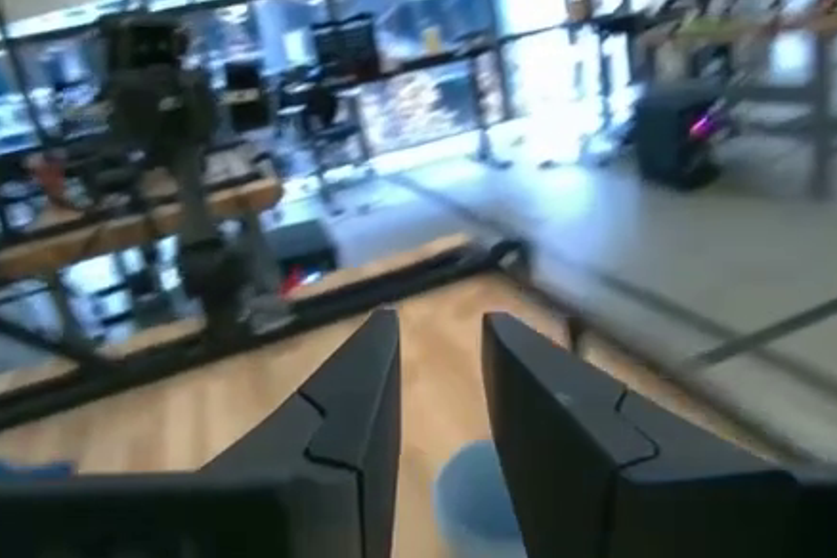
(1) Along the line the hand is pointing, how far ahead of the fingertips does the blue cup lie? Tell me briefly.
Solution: 0.151 meters from the fingertips.
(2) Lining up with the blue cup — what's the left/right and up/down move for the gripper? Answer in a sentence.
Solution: Shift 0.031 meters right and 0.166 meters down.
